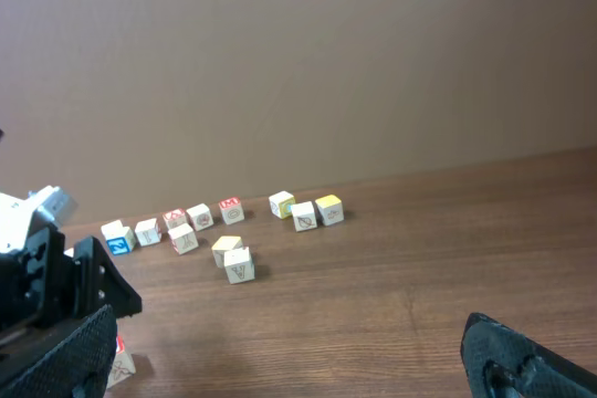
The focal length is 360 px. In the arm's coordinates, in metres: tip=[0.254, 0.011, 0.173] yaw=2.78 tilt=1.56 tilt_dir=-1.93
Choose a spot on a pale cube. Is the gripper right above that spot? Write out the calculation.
Pale cube: at (238, 258)
Going straight down, the gripper lands: below the picture
Error right in the picture: about -0.094 m
Error up in the picture: about 0.283 m
Picture right, in the arm's axes = (cos(yaw), sin(yaw)) = (cos(2.78), sin(2.78)) = (-0.935, 0.354)
Picture up, in the arm's axes = (-sin(yaw), cos(yaw)) = (-0.354, -0.935)
Move = error right * picture right + error up * picture up = -0.094 * (-0.935, 0.354) + 0.283 * (-0.354, -0.935) = (-0.012, -0.298) m
Goal = tip + move = (0.254, 0.011) + (-0.012, -0.298) = (0.242, -0.287) m
Length of the move = sqrt((-0.012)^2 + (-0.298)^2) = 0.298 m
Lined up (within 0.02 m)? 0.298 >= 0.02, so no
